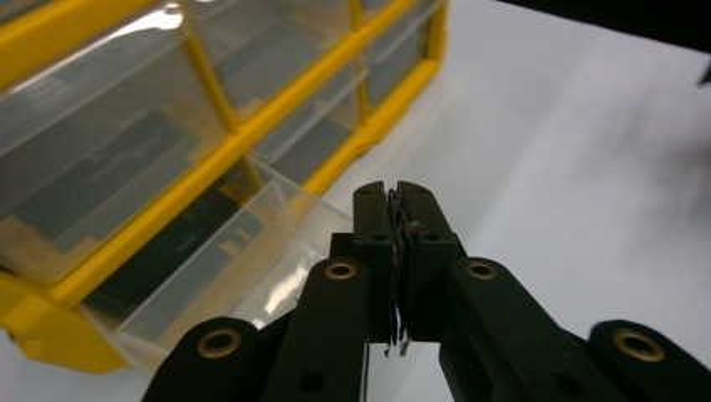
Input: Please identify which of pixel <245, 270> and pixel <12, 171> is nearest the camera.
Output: Pixel <12, 171>
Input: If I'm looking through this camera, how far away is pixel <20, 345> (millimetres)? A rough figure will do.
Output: 164 mm
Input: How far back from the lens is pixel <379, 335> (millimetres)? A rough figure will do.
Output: 83 mm
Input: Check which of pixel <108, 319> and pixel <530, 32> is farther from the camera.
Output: Pixel <530, 32>
